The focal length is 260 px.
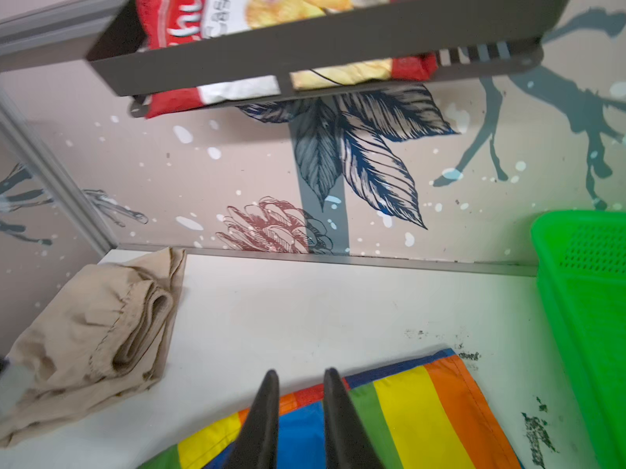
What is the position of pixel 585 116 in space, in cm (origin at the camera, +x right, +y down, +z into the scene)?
(33.8, -13.9, 34.1)

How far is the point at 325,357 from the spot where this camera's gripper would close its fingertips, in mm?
319

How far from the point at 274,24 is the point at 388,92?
22.2 centimetres

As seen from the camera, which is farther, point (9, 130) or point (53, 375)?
point (9, 130)

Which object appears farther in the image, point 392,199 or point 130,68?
point 392,199

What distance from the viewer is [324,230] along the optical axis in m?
0.535

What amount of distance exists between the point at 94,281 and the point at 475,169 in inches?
27.79

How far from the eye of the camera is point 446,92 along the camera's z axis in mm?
355

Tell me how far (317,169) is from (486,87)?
25.4 cm

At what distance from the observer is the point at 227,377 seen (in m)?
0.385

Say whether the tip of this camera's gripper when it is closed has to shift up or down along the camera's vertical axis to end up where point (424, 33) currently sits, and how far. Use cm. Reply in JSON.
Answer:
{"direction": "up", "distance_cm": 18.1}

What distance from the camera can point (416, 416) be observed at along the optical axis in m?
0.321

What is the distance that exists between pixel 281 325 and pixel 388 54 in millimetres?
373

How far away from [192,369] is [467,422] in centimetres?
37.2

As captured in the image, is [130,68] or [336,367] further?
[336,367]

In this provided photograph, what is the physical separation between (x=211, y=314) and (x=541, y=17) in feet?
1.692

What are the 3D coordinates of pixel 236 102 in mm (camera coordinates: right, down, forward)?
(-76, -122, 256)

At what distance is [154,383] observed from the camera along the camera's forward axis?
0.390m

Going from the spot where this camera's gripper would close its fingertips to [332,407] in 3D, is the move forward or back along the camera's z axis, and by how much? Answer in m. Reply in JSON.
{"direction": "back", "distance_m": 0.020}

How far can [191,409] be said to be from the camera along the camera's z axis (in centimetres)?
35.9

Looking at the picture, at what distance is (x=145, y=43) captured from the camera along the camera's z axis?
0.300 meters

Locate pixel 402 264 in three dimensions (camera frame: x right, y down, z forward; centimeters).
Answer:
(16.6, 5.3, 50.2)

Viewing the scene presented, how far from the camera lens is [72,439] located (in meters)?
0.348

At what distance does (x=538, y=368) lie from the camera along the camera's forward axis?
13.68 inches

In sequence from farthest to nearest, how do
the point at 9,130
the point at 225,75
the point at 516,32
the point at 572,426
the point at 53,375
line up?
the point at 9,130
the point at 53,375
the point at 572,426
the point at 225,75
the point at 516,32

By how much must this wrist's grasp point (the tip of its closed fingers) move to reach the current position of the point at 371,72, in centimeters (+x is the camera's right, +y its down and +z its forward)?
(5.1, -17.2, 11.8)

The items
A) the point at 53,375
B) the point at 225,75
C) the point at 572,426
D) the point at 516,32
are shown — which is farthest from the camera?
the point at 53,375
